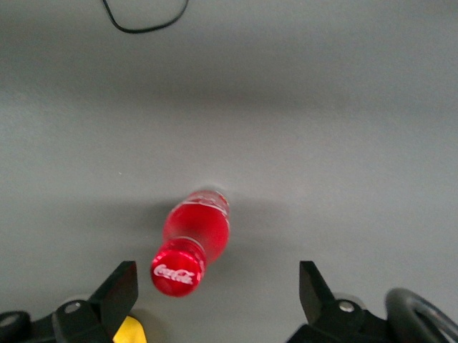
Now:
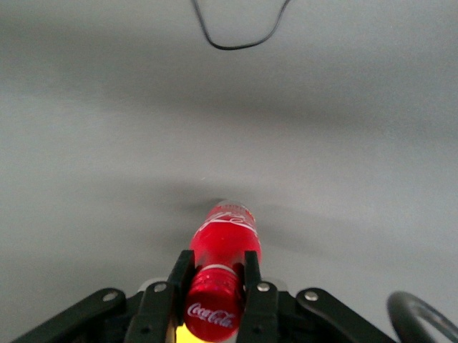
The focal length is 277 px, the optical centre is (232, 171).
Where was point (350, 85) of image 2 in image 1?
[266, 63]
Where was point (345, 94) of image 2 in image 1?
[262, 73]
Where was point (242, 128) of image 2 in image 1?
[158, 115]
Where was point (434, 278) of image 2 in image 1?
[370, 256]
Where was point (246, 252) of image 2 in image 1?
on the gripper
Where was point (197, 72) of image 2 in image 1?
[105, 59]
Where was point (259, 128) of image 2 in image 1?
[176, 114]
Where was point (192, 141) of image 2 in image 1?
[105, 133]
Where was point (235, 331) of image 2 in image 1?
on the gripper
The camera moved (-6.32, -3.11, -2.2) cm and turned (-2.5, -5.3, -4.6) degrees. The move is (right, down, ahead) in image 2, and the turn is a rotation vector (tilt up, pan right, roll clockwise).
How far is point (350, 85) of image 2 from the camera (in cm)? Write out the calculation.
Same point in image 1: (266, 63)
Lens distortion: small
Without the rotation = (266, 63) rotated by (2.5, 5.3, 4.6) degrees = (303, 51)
Shift in x = 303 - 350 = -47 px
Pixels from centre = 303 - 232 = 71 px
Depth = (focal length × move right - pixels from centre × move ahead) / shift = (277 × (-6.32) - 71 × (-2.2)) / (-47) = (-1750.64 - (-156.2)) / (-47) = -1594.44 / (-47) = 33.9 cm
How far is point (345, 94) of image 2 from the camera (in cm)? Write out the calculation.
Same point in image 1: (262, 73)
Lens distortion: small
Without the rotation = (262, 73) rotated by (2.5, 5.3, 4.6) degrees = (298, 61)
Shift in x = 298 - 345 = -47 px
Pixels from centre = 298 - 232 = 66 px
Depth = (focal length × move right - pixels from centre × move ahead) / shift = (277 × (-6.32) - 66 × (-2.2)) / (-47) = (-1750.64 - (-145.2)) / (-47) = -1605.44 / (-47) = 34.2 cm
